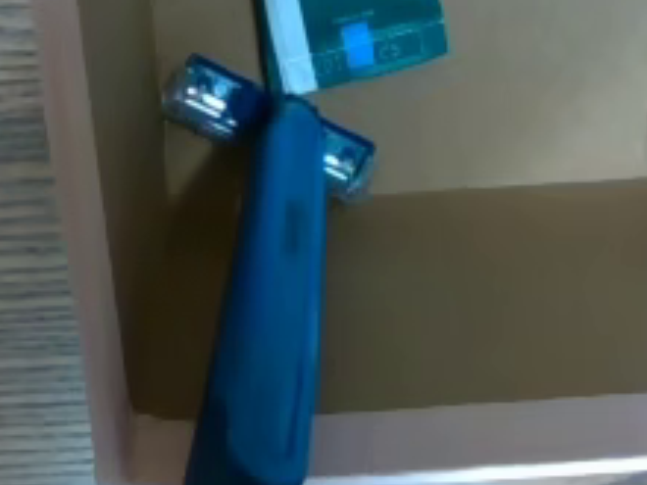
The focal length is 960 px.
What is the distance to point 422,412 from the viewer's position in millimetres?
109

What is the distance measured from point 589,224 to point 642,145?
0.032 metres

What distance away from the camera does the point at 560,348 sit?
126 mm

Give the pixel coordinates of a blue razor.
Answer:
(263,363)

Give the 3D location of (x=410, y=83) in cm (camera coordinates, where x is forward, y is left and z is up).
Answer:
(19.0, -1.6, 3.0)

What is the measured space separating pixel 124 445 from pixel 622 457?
5.3cm

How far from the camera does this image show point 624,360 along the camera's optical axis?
0.404ft

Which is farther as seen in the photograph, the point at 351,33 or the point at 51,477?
the point at 51,477

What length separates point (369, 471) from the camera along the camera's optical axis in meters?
0.101

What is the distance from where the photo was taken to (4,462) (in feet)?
0.684

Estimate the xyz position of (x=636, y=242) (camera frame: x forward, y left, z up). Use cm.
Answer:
(16.4, -5.1, 0.0)

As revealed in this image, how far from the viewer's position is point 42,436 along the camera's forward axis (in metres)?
0.207

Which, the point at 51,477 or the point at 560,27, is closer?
the point at 560,27

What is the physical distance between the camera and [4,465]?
209mm

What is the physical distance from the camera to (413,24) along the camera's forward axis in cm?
17.9

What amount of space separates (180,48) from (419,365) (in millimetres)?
91

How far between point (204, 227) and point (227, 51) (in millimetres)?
35
